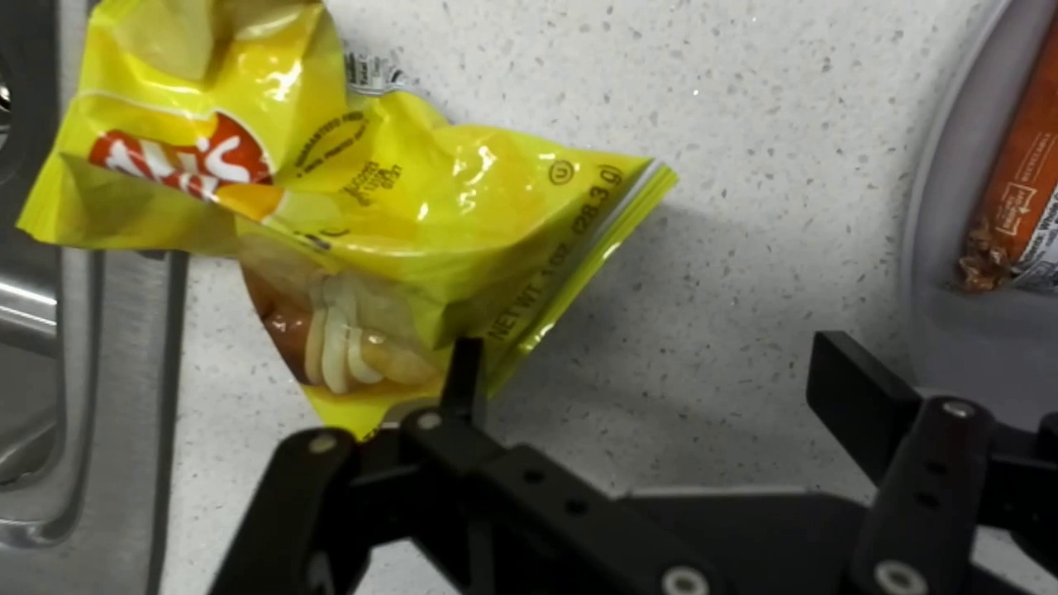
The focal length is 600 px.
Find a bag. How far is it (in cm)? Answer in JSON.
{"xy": [397, 197], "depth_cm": 15.6}
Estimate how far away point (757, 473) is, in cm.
23.9
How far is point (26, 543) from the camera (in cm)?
28.2
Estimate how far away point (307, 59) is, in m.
0.156
